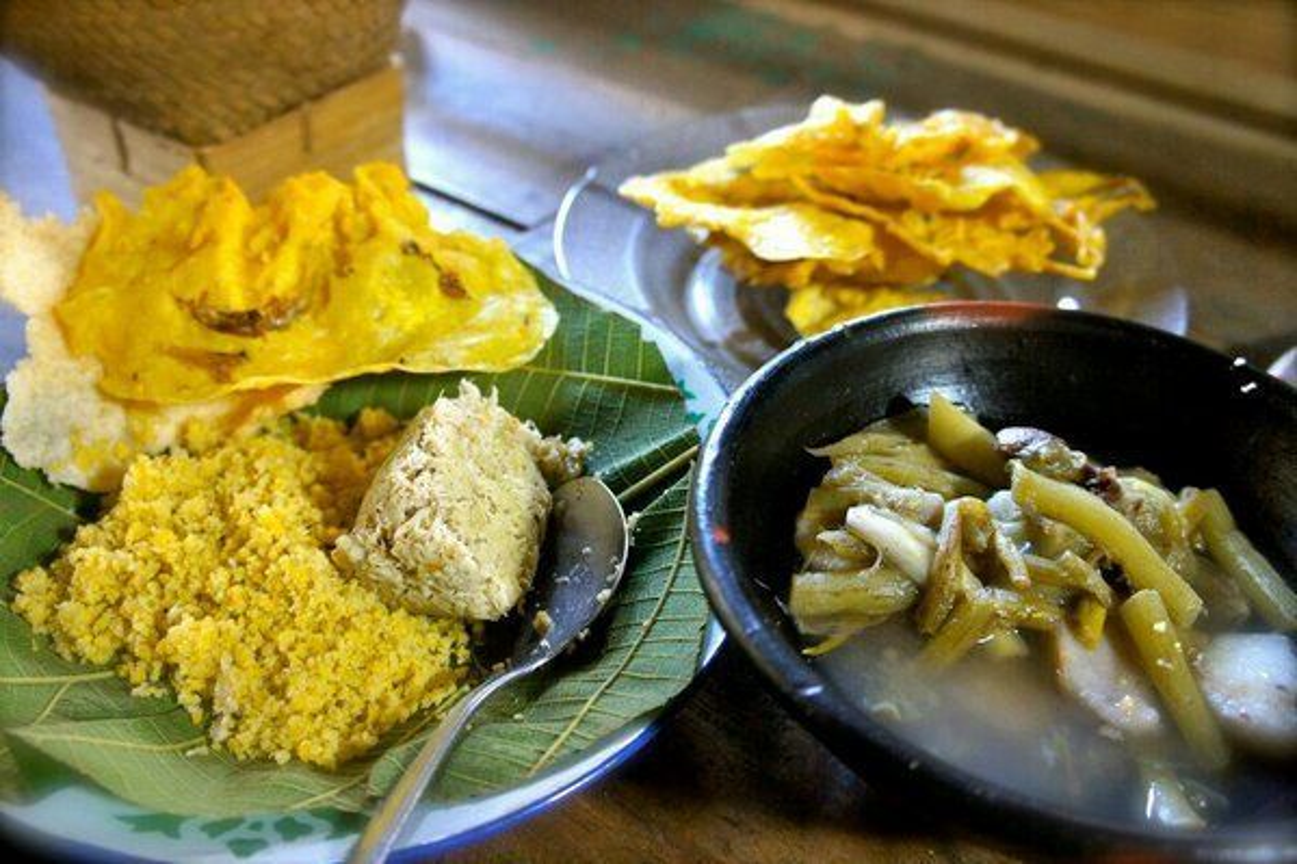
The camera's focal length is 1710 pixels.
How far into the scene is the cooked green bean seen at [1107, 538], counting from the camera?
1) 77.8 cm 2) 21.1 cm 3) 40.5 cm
3
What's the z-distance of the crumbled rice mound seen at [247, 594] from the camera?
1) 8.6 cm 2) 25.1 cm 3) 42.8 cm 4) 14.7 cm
3
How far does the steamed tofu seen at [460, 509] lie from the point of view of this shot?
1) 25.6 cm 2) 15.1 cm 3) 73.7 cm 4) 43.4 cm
4
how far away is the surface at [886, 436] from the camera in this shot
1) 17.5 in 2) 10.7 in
1
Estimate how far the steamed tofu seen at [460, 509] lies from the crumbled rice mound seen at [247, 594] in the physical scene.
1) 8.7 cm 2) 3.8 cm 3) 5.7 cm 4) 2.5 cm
3
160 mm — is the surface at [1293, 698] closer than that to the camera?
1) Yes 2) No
2
